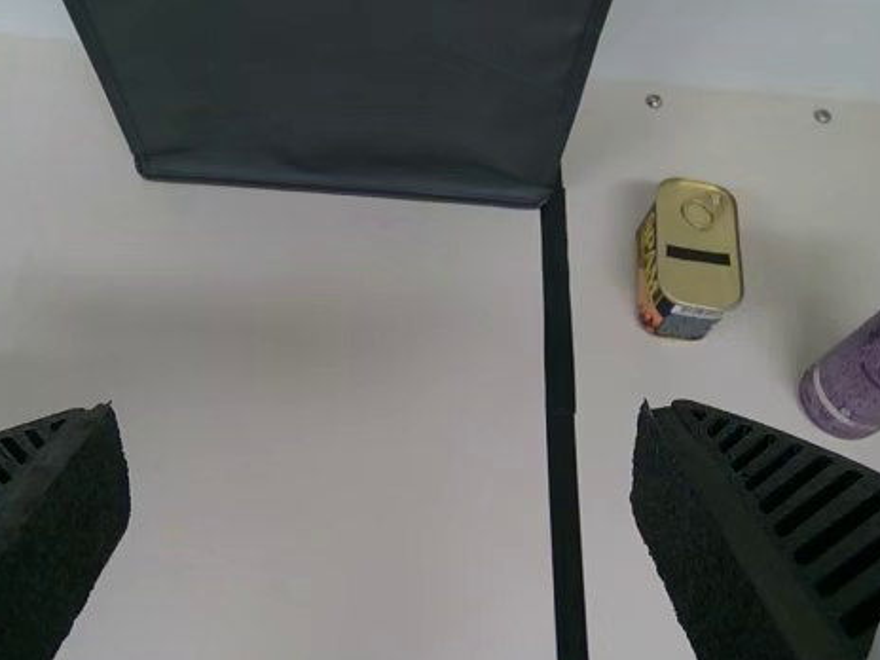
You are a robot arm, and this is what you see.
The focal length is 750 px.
Measure the width of the small tin at (687, 274) from the image.
65 mm

